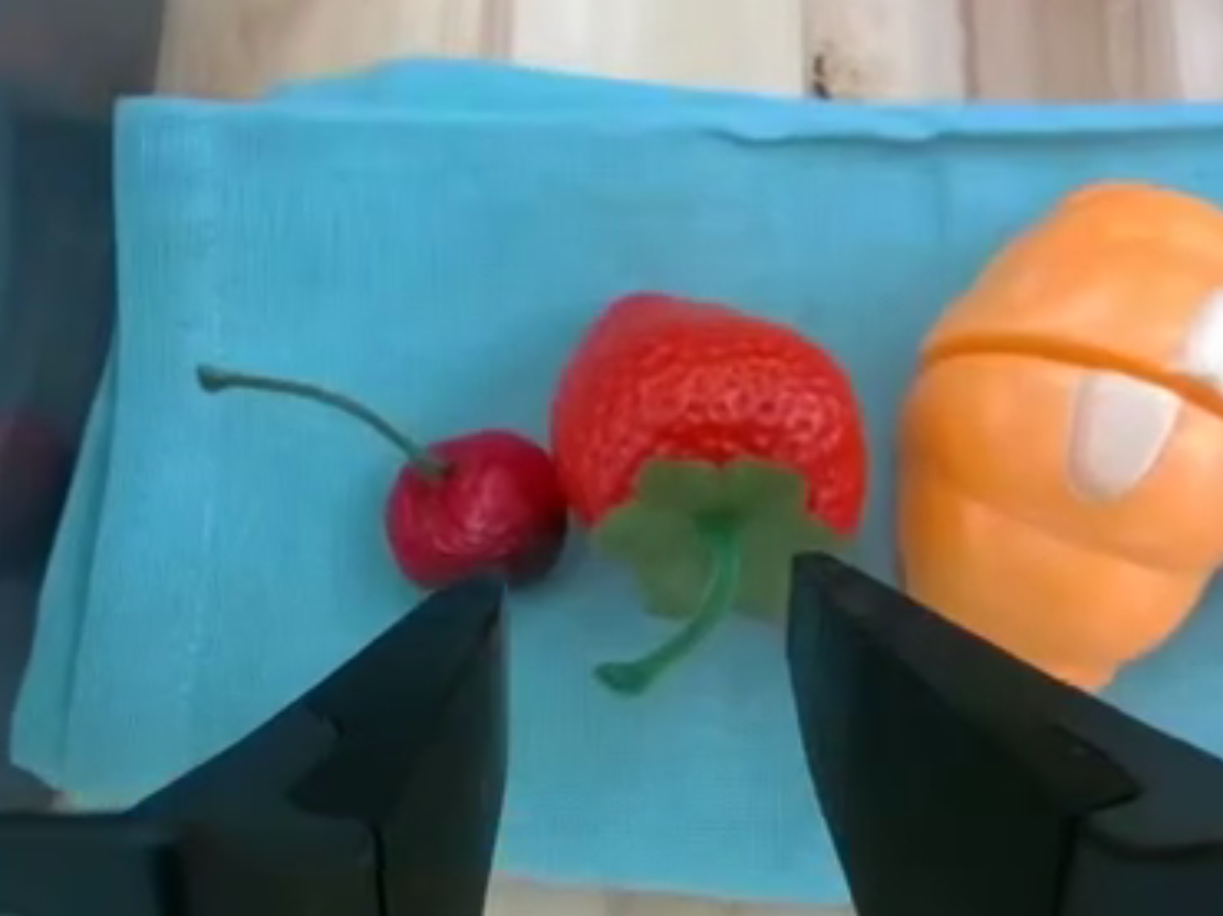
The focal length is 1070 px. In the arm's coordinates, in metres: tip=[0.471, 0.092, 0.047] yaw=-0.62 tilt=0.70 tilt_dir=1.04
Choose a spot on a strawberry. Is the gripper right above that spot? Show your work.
Strawberry: pixel (707, 416)
Spot straight below the gripper: (640, 648)
Offset right in the picture ≈ 0.008 m
Offset up in the picture ≈ 0.022 m
Picture right, in the arm's axes = (cos(yaw), sin(yaw)) = (cos(-0.62), sin(-0.62)) = (0.814, -0.581)
Picture up, in the arm's axes = (-sin(yaw), cos(yaw)) = (0.581, 0.814)
Move = offset right × picture right + offset up × picture up = 0.008 × (0.814, -0.581) + 0.022 × (0.581, 0.814) = (0.019, 0.013) m
New position = tip + move = (0.471, 0.092) + (0.019, 0.013) = (0.490, 0.105) m
Length of the move = √(0.019² + 0.013²) = 0.023 m
Lined up (within 0.02 m)? 0.023 ≥ 0.02, so no
